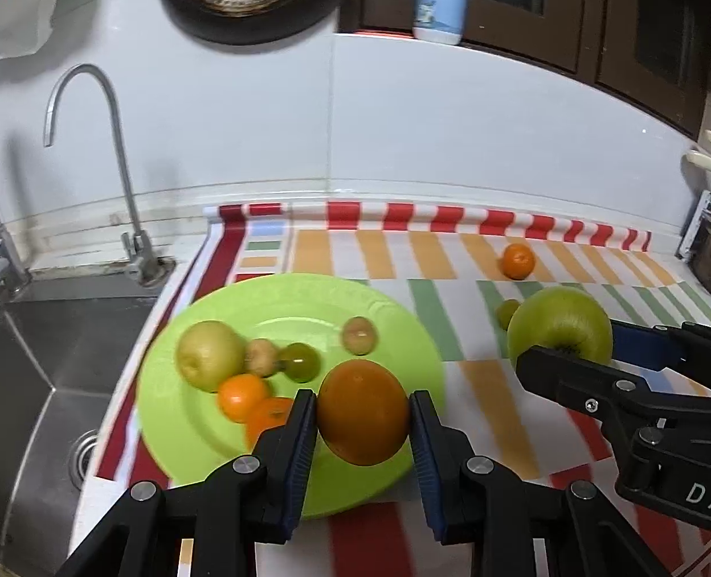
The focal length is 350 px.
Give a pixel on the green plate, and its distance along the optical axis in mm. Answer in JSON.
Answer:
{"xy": [310, 312], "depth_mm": 300}

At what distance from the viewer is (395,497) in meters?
0.180

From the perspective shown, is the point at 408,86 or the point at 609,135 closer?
the point at 408,86

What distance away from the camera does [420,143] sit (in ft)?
1.326

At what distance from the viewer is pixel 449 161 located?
42.0cm

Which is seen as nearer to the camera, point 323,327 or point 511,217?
point 323,327

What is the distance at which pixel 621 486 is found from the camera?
6.5 cm

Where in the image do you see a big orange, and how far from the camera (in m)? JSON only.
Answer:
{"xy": [364, 412], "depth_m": 0.104}

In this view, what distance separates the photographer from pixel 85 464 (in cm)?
17.7

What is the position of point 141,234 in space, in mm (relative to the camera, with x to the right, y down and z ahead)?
(-244, -65, 344)

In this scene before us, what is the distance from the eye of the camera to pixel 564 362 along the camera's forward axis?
110 mm

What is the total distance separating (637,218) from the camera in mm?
476

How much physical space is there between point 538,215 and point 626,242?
0.219m

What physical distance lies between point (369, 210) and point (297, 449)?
36.9cm

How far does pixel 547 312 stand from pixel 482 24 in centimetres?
45.5

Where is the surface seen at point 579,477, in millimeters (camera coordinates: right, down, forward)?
(157, 130, 181)

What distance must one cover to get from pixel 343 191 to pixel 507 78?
0.859 feet

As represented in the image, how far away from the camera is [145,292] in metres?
0.355

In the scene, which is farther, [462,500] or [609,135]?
[609,135]
